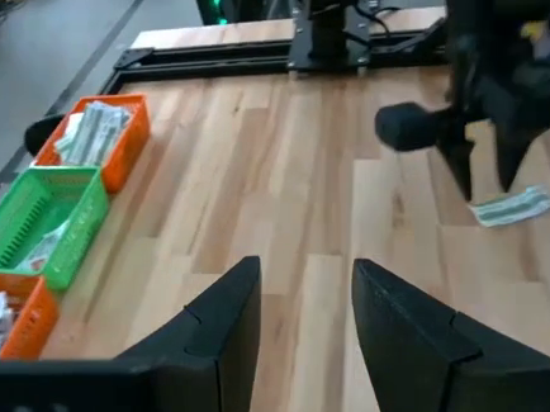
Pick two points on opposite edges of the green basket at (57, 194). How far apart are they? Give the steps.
Real size: about 12.0 cm
Edges: (0, 204), (87, 249)
Apparent size = sqrt((87 - 0)^2 + (249 - 204)^2) = 98 px
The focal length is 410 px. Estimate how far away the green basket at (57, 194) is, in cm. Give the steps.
Depth = focal length * real size / apparent size = 410 * 12.0 / 98 = 50.2 cm
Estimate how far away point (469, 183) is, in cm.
38.8
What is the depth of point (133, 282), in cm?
44.9
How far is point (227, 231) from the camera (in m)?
0.475
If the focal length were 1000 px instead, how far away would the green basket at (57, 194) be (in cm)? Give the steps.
Depth = focal length * real size / apparent size = 1000 * 12.0 / 98 = 122.4 cm
